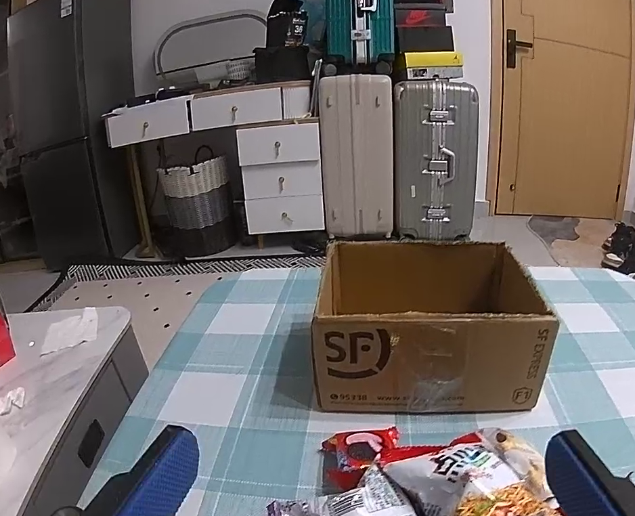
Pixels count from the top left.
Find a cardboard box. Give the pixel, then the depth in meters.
[428, 332], 0.32 metres
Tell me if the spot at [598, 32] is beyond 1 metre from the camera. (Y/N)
Y
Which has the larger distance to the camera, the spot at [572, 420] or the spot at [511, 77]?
the spot at [511, 77]
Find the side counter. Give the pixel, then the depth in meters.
[65, 359], 0.66 metres
